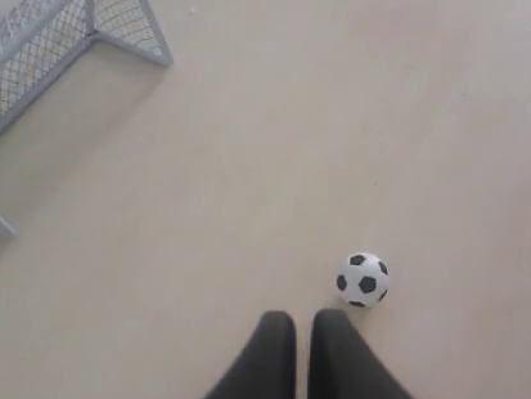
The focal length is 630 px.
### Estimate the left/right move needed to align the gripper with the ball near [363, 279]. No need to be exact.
3 cm to the right, approximately.

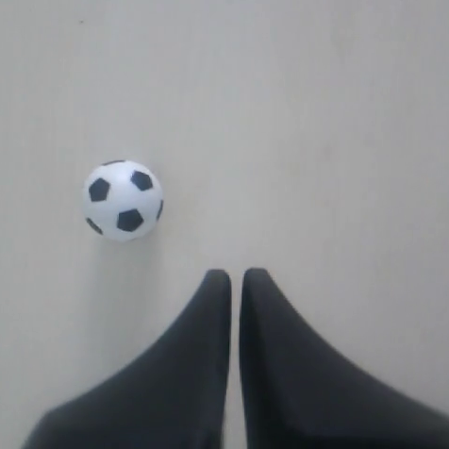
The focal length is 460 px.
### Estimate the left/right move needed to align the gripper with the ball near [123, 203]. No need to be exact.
5 cm to the left, approximately.

